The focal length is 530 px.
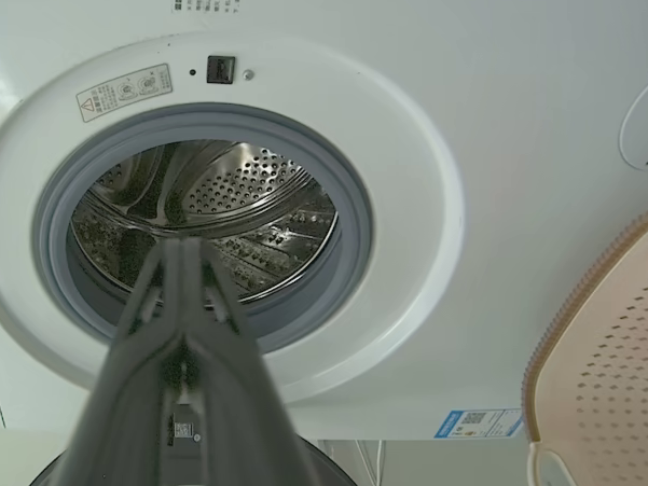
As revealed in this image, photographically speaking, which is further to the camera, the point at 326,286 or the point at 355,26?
the point at 326,286

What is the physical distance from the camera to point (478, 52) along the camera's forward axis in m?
0.447

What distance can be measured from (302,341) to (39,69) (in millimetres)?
430

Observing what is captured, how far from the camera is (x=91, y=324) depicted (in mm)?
570

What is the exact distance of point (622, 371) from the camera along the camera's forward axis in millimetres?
628

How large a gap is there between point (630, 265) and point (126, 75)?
459mm

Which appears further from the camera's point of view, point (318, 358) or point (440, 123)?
point (318, 358)

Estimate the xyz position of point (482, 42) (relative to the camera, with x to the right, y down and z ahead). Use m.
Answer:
(0.116, -0.153, 0.443)

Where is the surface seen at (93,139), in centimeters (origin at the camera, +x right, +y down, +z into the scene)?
(-19.8, -9.1, 43.0)

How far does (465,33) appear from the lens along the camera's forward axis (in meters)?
0.435

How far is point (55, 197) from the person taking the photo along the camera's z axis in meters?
0.454

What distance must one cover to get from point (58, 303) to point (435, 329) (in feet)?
1.387

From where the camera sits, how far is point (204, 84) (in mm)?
425

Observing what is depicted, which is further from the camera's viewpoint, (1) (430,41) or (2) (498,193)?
(2) (498,193)

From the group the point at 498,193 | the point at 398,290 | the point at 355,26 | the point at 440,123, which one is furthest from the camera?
the point at 398,290

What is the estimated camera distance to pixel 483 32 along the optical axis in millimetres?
438

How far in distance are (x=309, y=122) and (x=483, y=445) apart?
2.377 ft

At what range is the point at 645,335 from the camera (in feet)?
1.977

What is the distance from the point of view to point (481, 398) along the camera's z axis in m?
0.766

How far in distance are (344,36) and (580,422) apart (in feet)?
1.529

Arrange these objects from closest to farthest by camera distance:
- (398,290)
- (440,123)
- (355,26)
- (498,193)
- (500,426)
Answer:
(355,26) < (440,123) < (498,193) < (398,290) < (500,426)

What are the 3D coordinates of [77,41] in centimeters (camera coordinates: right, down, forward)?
(-17.8, -15.0, 35.8)

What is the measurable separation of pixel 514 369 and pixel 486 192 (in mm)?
289
